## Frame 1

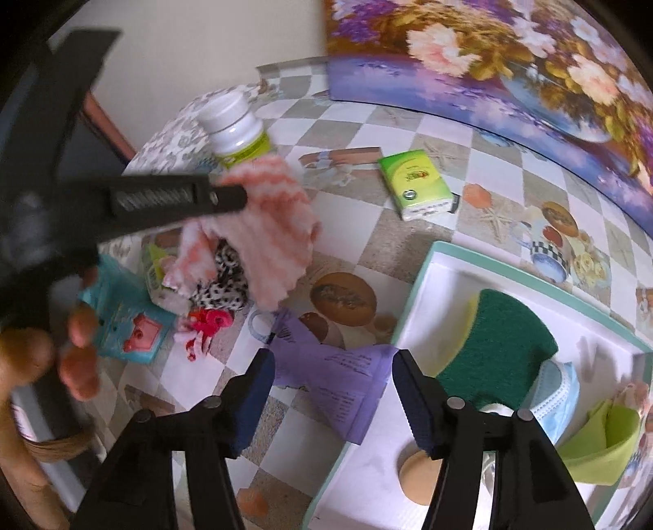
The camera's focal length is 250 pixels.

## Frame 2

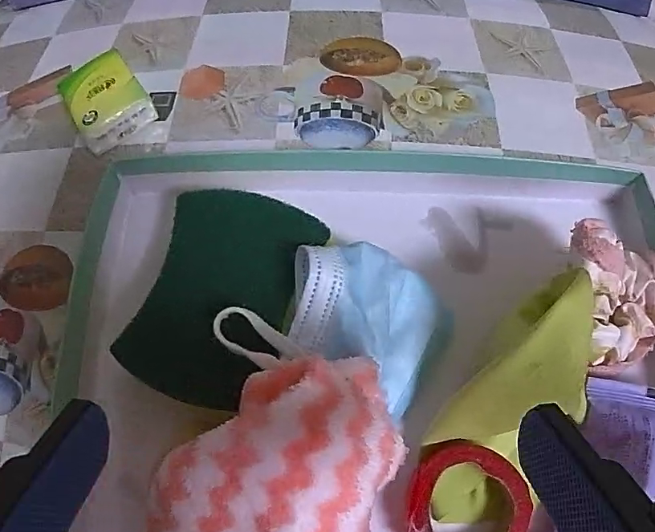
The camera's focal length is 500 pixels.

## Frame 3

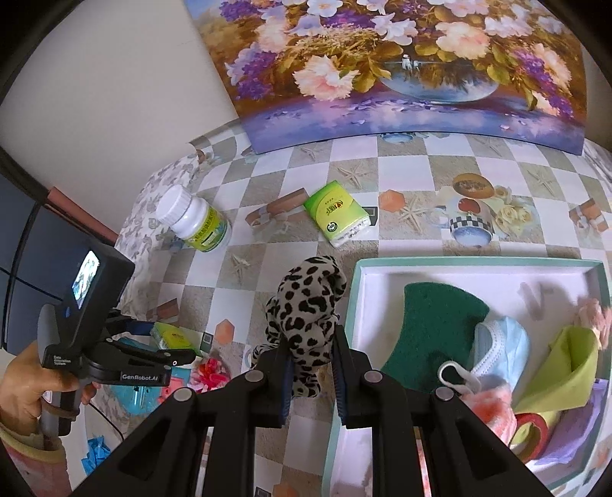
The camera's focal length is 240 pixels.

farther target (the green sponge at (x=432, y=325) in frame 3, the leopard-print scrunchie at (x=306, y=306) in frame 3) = the green sponge
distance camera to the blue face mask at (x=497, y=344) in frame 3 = 11.7 cm
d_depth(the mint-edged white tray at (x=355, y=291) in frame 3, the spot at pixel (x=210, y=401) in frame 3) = 13.2 cm
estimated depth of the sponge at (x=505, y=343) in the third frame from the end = 12.6 cm
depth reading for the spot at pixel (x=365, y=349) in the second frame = 19.2 cm
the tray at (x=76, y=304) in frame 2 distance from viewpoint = 20.8 cm
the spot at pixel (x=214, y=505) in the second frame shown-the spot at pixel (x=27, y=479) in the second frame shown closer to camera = the spot at pixel (x=27, y=479) in the second frame shown
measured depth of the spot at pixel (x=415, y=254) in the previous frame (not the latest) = 24.4 cm
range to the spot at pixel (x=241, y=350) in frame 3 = 24.4 cm
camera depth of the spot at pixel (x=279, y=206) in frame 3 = 30.1 cm
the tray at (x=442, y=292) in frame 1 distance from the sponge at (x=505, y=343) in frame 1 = 6.3 cm
